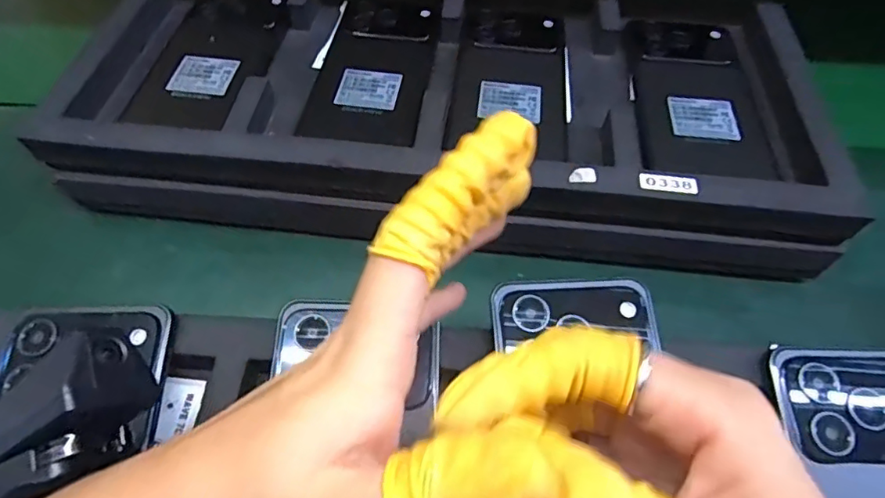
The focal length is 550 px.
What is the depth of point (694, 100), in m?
0.364
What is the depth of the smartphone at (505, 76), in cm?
38.2
